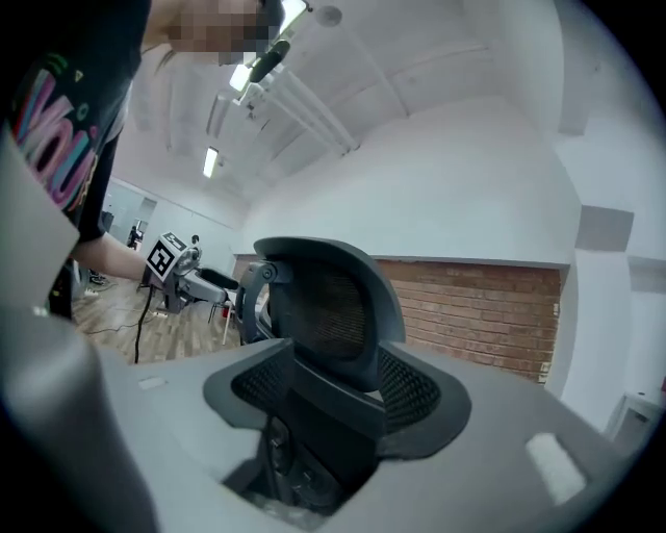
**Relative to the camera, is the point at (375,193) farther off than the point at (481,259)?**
yes

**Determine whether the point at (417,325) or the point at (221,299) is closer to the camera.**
the point at (221,299)

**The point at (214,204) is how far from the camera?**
11.2 feet

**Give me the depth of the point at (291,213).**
7.2 feet

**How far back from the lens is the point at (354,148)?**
5.3 feet

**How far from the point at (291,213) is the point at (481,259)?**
7.2 feet

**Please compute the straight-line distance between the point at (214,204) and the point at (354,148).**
12.7 feet

